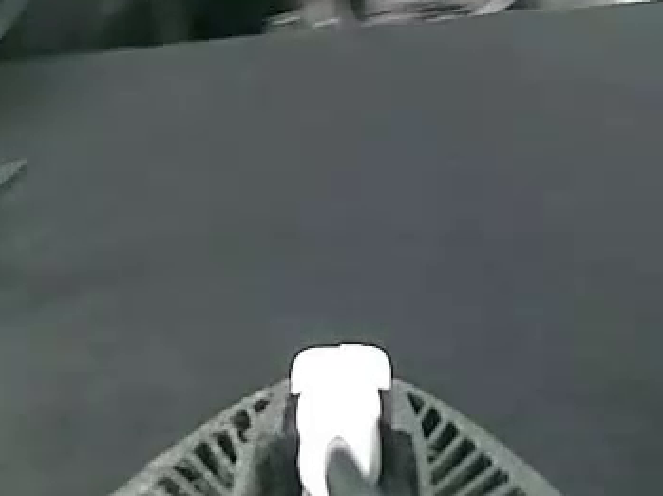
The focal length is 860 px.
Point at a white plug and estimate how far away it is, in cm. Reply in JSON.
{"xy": [339, 381], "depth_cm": 12.7}
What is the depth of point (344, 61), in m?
0.433
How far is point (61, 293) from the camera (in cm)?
34.9
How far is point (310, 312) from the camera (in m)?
0.335
